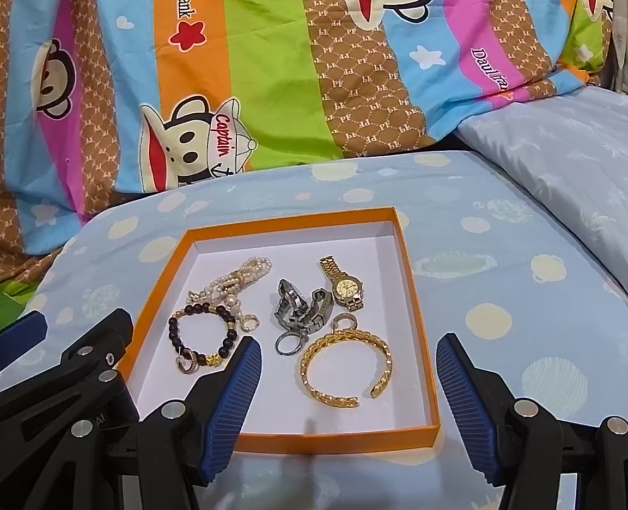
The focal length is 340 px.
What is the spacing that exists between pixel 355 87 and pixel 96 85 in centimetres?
52.8

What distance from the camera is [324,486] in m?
0.152

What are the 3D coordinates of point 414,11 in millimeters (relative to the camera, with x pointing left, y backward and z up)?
(-177, -501, 469)

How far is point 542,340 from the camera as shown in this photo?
7.58 inches

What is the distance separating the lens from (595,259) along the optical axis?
237 mm

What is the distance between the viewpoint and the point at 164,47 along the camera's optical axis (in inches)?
18.89

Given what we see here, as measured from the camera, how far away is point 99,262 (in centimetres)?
37.3

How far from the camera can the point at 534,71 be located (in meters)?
0.501

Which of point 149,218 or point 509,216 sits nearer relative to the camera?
point 509,216

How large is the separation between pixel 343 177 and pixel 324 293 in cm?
21.7

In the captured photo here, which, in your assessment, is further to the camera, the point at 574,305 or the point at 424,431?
the point at 574,305

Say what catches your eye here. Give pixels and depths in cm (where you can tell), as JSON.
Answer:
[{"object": "pearl strand", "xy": [238, 280]}, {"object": "orange tray", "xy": [427, 383], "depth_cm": 18.6}, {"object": "gold cuff bangle", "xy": [345, 369]}, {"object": "striped cartoon monkey blanket", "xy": [266, 29], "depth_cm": 50.3}, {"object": "silver watch", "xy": [301, 309], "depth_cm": 24.9}]

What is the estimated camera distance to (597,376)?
15.6 cm

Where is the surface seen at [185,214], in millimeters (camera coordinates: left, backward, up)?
(171, -424, 54)

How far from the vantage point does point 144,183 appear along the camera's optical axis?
54.1 centimetres

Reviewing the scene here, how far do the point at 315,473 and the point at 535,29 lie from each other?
86.1cm

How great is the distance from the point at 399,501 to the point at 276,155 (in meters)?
0.498

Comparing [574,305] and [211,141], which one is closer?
[574,305]
